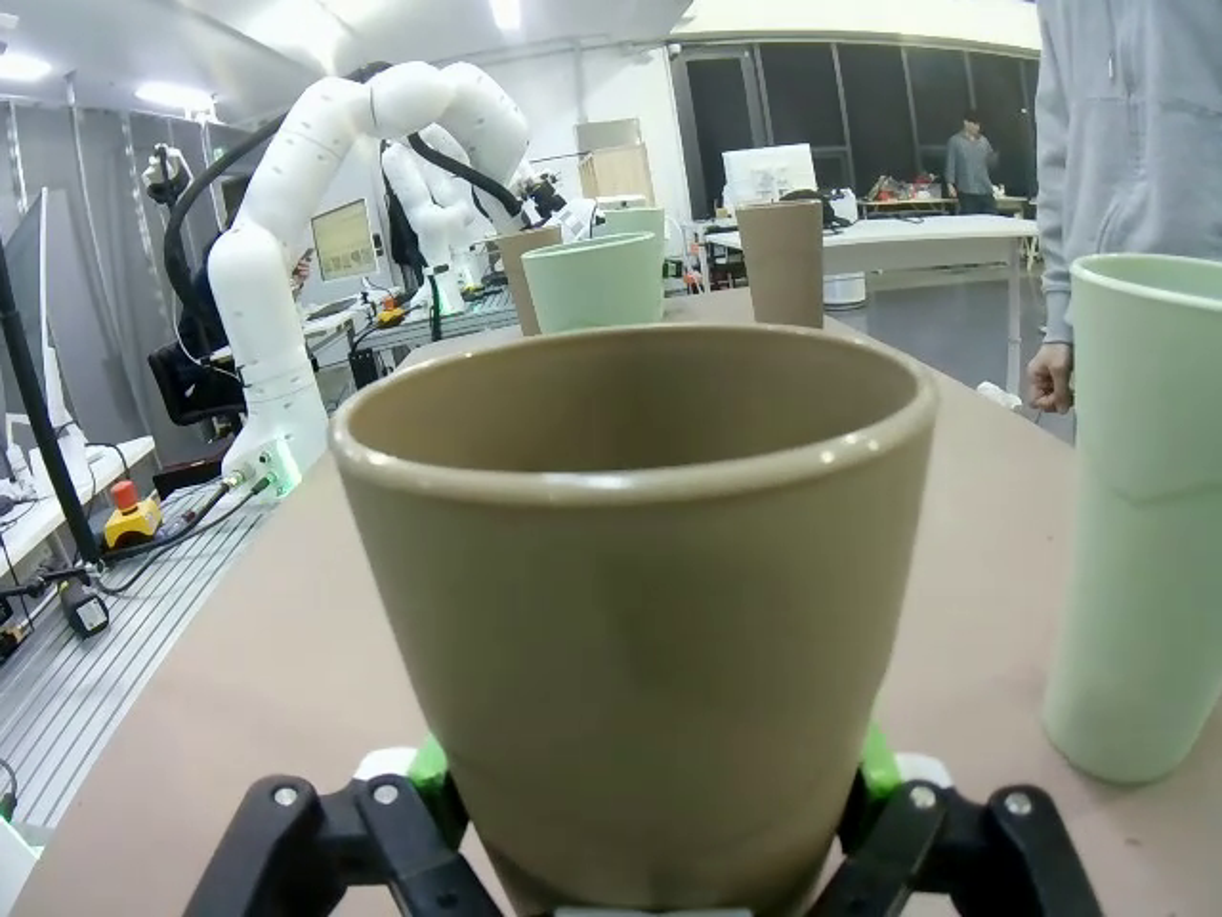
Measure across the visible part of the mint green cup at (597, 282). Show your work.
Physical span ~ 8.1 cm
Opposite edges: (531, 291), (659, 275)
Span in pixels = sqrt((659 - 531)**2 + (291 - 275)**2) = 129 px
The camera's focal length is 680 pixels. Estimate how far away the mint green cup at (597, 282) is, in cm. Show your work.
Distance from the camera = focal length * physical span / span in pixels = 680 * 8.1 / 129 = 42.7 cm
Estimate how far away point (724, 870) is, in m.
0.08
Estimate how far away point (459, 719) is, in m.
0.07
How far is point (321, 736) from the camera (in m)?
0.27
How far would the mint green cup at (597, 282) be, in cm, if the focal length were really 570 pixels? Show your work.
Distance from the camera = focal length * physical span / span in pixels = 570 * 8.1 / 129 = 35.8 cm
